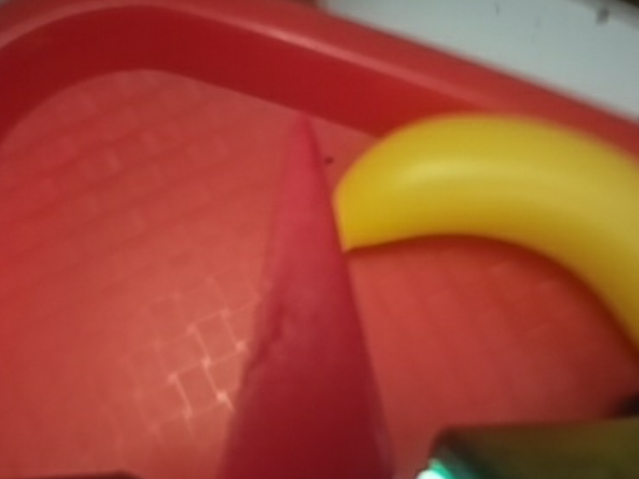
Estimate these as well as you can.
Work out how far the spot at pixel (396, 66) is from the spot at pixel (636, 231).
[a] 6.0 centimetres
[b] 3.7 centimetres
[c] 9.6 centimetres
a
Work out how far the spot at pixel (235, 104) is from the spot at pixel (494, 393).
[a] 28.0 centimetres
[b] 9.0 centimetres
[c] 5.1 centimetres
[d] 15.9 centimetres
b
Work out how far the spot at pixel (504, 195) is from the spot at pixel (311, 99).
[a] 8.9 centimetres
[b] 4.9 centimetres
b
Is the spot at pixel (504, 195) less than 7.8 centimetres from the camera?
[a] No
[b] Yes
a
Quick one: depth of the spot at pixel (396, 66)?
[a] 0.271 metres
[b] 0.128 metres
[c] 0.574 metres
b
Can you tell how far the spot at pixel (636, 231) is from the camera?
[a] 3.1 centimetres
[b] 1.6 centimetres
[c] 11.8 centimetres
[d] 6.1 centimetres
c
